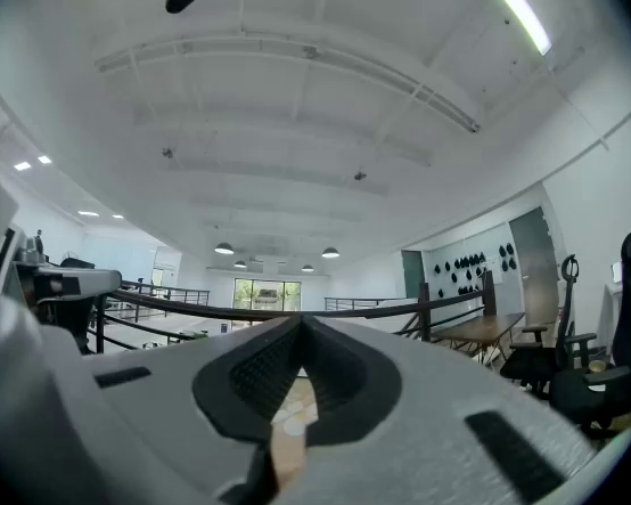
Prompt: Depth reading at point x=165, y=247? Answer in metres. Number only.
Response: 4.78

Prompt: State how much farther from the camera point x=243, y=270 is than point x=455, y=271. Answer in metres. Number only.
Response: 2.50

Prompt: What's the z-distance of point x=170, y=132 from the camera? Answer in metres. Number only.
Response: 2.00

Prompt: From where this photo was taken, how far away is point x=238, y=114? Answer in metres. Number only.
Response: 1.99

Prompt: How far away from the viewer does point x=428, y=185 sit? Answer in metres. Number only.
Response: 3.05

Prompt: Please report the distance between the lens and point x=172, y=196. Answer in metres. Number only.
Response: 3.67

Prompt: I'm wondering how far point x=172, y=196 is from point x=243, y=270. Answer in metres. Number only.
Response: 3.95

